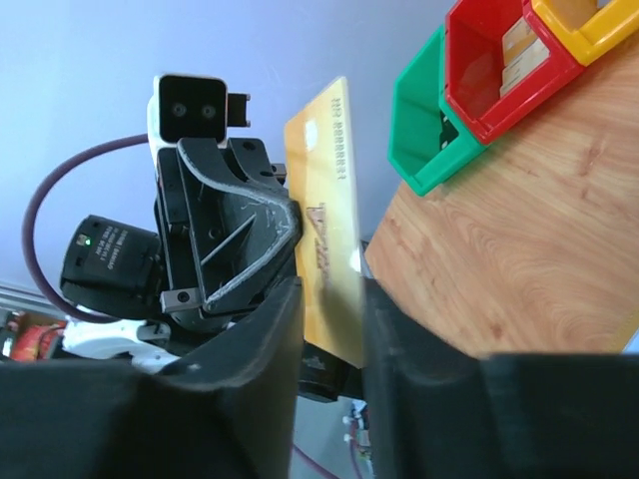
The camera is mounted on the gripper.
Input: I'm trying to tell which is farther from the camera, the gold card located at <323, 170> or pixel <126, 161>.
Output: pixel <126, 161>
Input: what depth is pixel <442, 230> at
Output: approx. 0.529 metres
Input: Depth check: is pixel <446, 67> in front of pixel <587, 35> from the camera's point of view? True or false?
Output: false
Input: Order pixel <29, 286> and pixel <343, 144> by distance to the camera: which is closest?
Output: pixel <343, 144>
